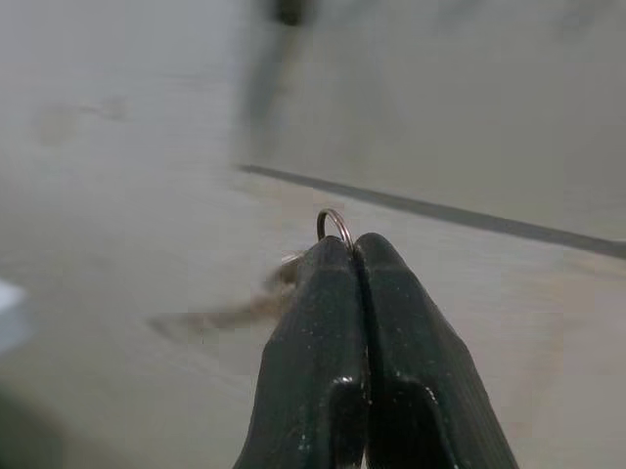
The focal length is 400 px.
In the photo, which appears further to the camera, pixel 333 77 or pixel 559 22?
pixel 333 77

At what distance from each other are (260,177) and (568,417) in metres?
0.30

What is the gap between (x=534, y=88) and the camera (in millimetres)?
229

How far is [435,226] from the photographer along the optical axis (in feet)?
0.93

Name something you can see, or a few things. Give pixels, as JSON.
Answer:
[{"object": "key ring", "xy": [336, 221]}]

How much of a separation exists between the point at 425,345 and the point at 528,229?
233 mm

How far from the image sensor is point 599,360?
27.0cm

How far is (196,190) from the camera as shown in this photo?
37.6cm

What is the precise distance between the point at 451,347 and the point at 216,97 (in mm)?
311

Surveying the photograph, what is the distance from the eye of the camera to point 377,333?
0.06 meters

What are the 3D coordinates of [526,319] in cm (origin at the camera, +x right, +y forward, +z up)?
(15.0, 28.0, -6.4)

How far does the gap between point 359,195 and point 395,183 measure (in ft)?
0.10

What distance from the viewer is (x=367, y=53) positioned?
0.26 metres

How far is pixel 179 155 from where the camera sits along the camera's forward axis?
0.37 m

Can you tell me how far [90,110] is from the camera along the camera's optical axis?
1.334ft

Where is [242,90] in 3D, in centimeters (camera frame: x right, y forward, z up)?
(-5.5, 31.5, 10.8)

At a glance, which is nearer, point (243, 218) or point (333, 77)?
point (333, 77)

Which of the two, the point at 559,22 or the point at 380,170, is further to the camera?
the point at 380,170
